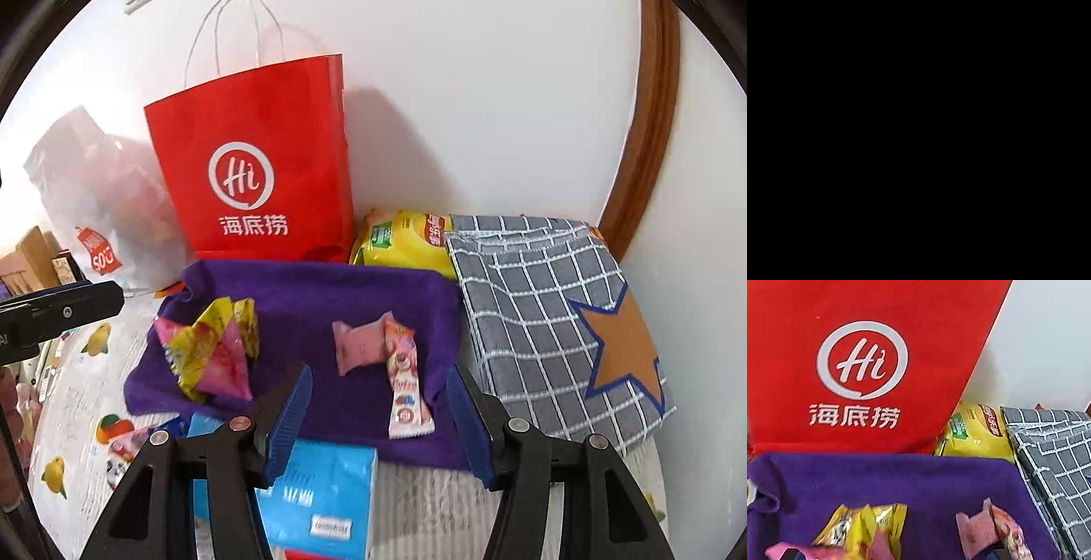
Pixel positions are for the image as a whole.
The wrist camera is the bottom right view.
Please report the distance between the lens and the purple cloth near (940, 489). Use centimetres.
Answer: Around 36.5 centimetres.
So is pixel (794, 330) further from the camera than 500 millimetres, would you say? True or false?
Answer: False.
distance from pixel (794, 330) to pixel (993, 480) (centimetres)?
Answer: Around 30.4 centimetres.
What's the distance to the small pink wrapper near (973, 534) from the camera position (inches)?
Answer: Around 12.1 inches.
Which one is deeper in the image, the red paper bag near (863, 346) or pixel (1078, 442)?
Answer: Pixel (1078, 442).
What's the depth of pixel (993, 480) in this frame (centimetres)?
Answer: Around 38.5 centimetres.
